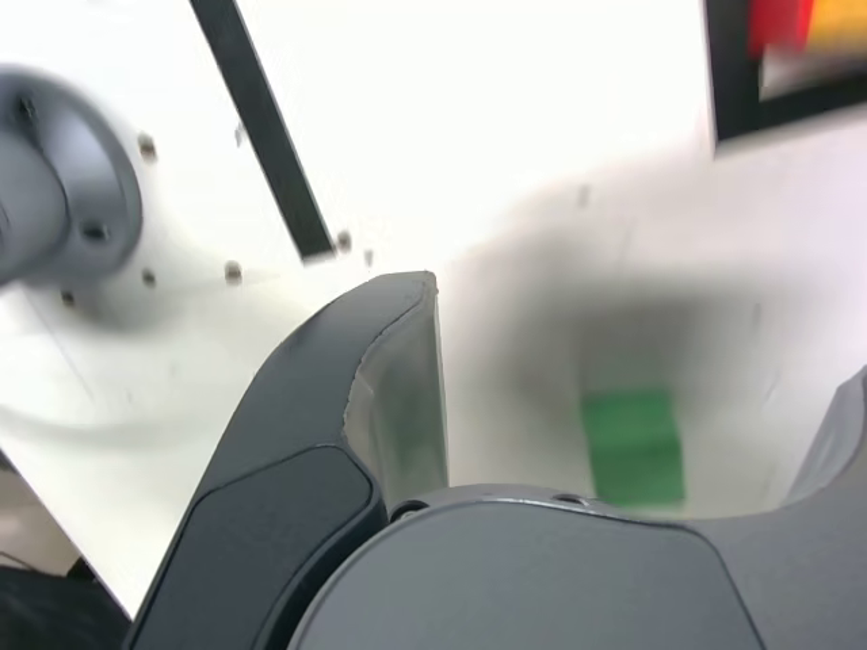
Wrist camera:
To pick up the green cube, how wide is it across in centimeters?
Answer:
About 4.1 centimeters, judging by the image.
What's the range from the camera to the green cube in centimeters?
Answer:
23.1 centimeters.
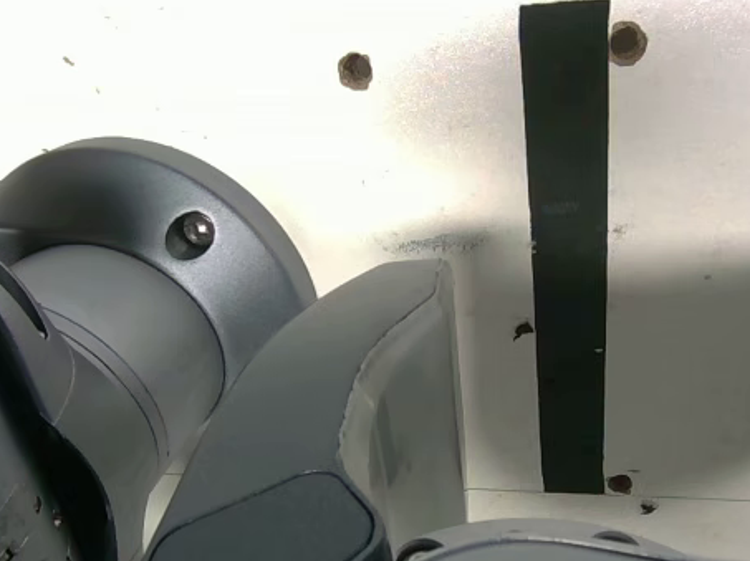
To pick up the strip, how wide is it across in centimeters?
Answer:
About 2.0 centimeters, judging by the image.
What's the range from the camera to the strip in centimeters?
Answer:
17.3 centimeters.
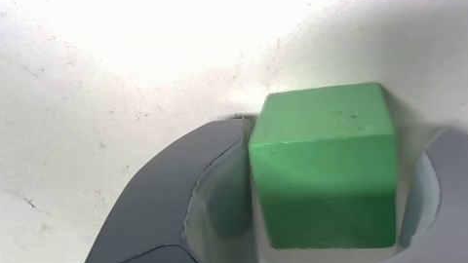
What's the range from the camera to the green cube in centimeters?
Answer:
10.3 centimeters.
